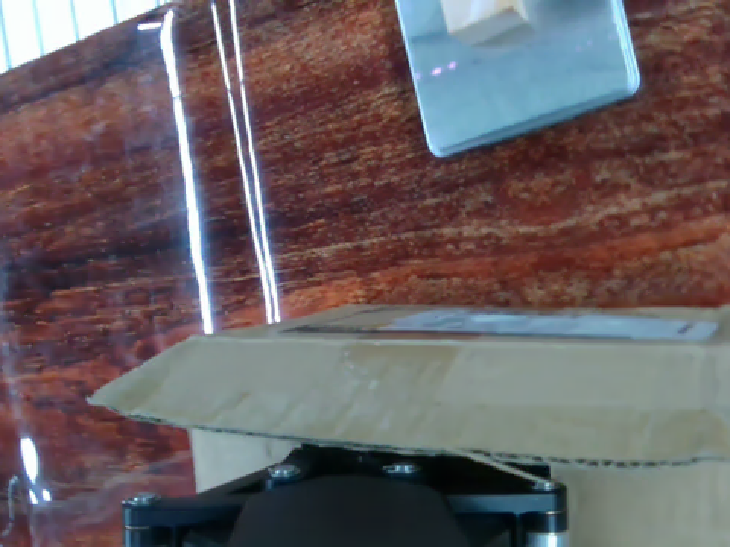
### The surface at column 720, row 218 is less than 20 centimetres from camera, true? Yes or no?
No

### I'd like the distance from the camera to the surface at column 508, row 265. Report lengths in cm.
About 36.8 centimetres

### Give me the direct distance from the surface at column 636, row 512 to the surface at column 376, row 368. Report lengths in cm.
About 9.0 centimetres

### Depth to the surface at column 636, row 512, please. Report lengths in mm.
About 207 millimetres

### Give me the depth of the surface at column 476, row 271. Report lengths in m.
About 0.377 metres

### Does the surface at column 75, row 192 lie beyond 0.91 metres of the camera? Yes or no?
No

